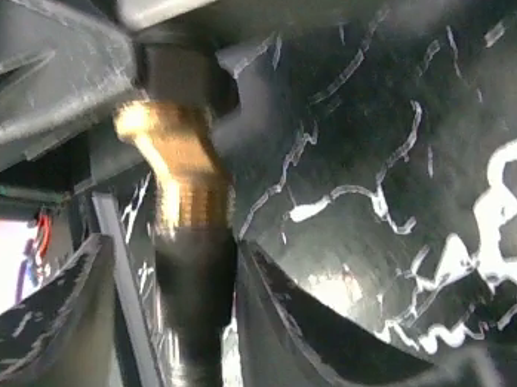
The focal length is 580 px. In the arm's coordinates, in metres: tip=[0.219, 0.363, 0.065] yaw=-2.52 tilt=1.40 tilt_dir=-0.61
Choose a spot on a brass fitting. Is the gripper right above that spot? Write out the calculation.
Brass fitting: pixel (171, 135)
Where the gripper would land: (335, 258)
Error right in the image: about 0.012 m (as if seen from straight overhead; perspective puts the point's pixel left of the landing spot)
Error up in the image: about 0.023 m
Image right, in the arm's axes = (cos(yaw), sin(yaw)) = (cos(-2.52), sin(-2.52)) = (-0.813, -0.582)
Image up, in the arm's axes = (-sin(yaw), cos(yaw)) = (0.582, -0.813)
Move = error right * image right + error up * image up = 0.012 * (-0.813, -0.582) + 0.023 * (0.582, -0.813) = (0.004, -0.026) m
New position = tip + move = (0.219, 0.363) + (0.004, -0.026) = (0.223, 0.337) m
Distance to move = sqrt(0.004^2 + (-0.026)^2) = 0.026 m
Lined up (within 0.02 m)? 0.026 >= 0.02, so no
